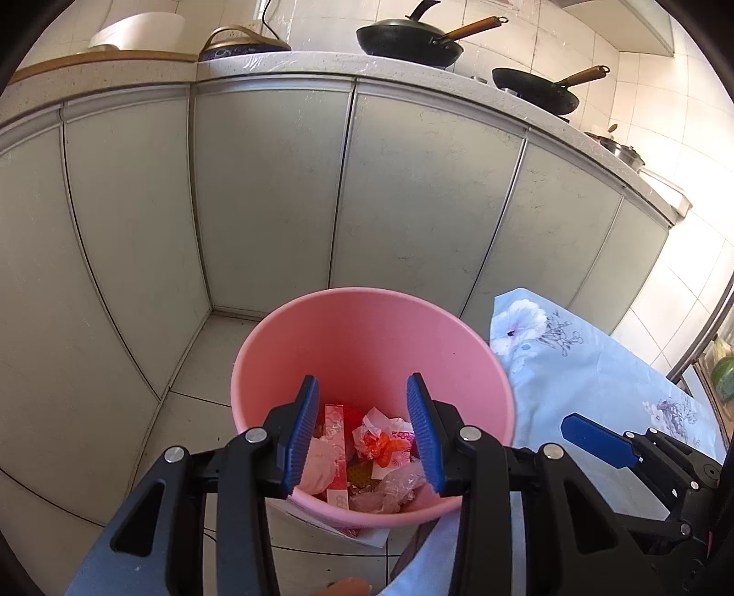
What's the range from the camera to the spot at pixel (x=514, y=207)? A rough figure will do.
Along the camera's viewing axis, the spot at pixel (x=514, y=207) is 24 in out.
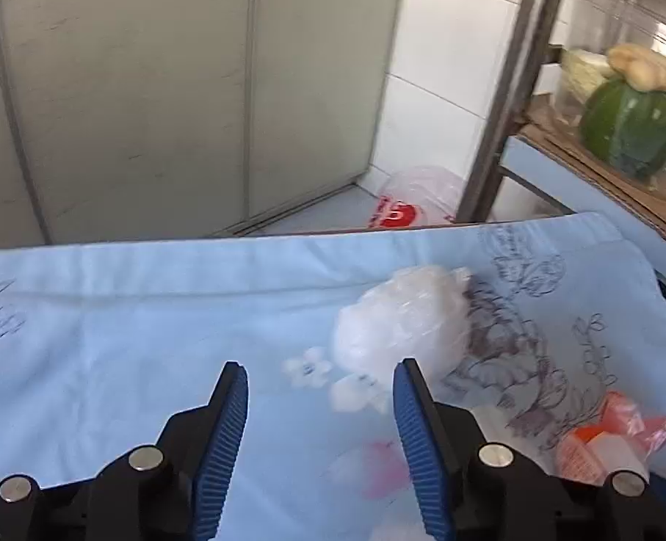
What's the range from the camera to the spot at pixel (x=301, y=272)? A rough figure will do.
Along the camera's viewing axis, the spot at pixel (x=301, y=272) is 10 in out.
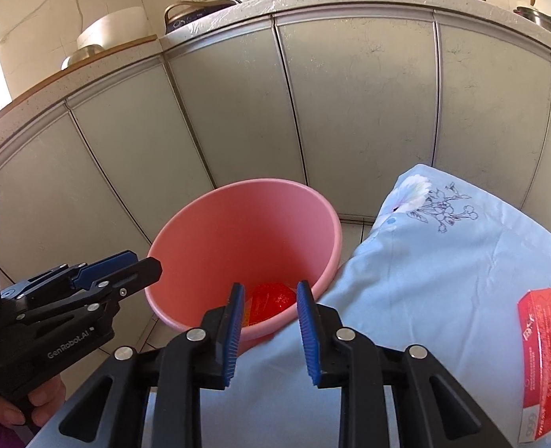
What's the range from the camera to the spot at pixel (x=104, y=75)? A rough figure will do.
Along the camera's viewing axis, the spot at pixel (x=104, y=75) is 17 in out.
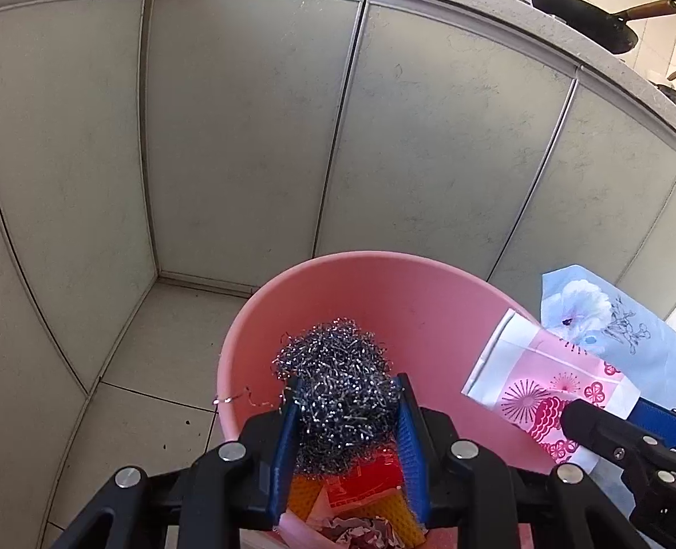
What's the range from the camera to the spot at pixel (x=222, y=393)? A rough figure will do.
Along the camera's viewing axis, the spot at pixel (x=222, y=393) is 6 in out.
